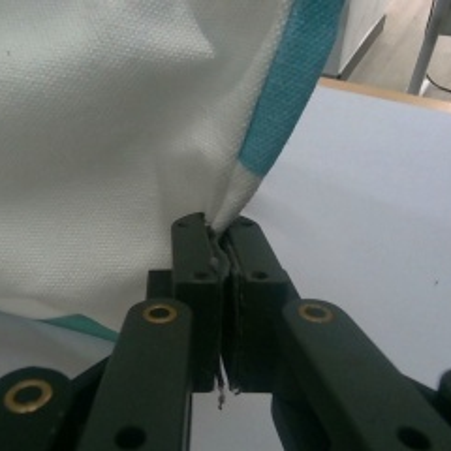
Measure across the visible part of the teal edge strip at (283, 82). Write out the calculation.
Actual size ≈ 1.1 cm
Opposite edges: (265, 75), (311, 92)
Size in the image = √((311 - 265)² + (92 - 75)²) = 49 px
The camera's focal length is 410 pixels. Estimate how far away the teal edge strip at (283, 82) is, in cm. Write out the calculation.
Depth = focal length · actual size / size in the image = 410 · 1.1 / 49 = 9.2 cm
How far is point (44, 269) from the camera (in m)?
0.135
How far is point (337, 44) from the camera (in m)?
1.545
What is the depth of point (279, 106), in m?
0.091
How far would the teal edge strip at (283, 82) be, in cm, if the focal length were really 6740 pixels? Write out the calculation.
Depth = focal length · actual size / size in the image = 6740 · 1.1 / 49 = 151.3 cm
